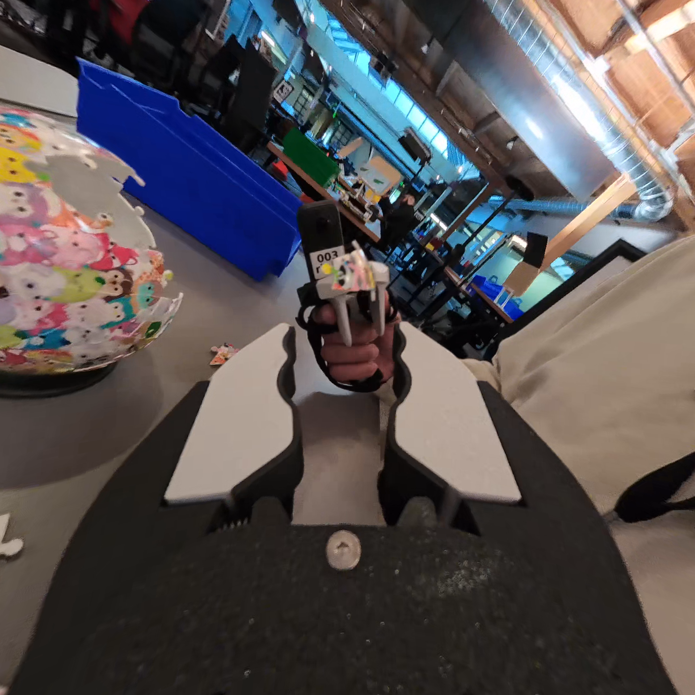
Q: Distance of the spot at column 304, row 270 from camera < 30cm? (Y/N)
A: N
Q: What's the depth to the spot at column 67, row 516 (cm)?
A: approximately 14.4cm
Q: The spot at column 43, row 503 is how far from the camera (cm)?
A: approximately 14.2cm
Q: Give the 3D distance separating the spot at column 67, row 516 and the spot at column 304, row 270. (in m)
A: approximately 0.531m
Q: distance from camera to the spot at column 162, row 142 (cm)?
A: approximately 35.0cm
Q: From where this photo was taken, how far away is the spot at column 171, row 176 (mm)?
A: approximately 371mm
